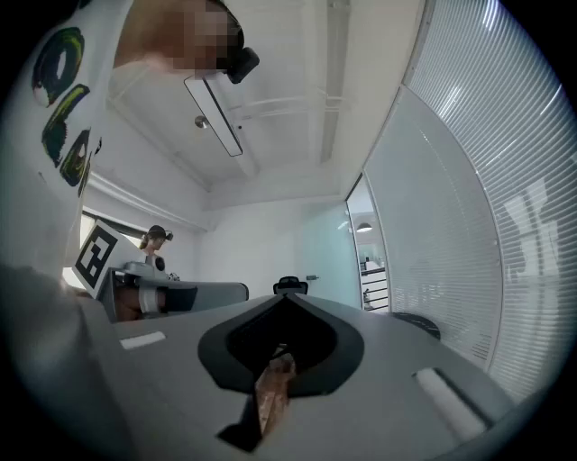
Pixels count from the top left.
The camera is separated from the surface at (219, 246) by 103.7 in.
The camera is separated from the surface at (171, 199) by 84.9 in.
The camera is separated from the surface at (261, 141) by 93.4 in.
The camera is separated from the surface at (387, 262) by 49.8 in.
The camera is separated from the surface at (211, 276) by 97.2 in.
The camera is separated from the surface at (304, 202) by 103.4 in.
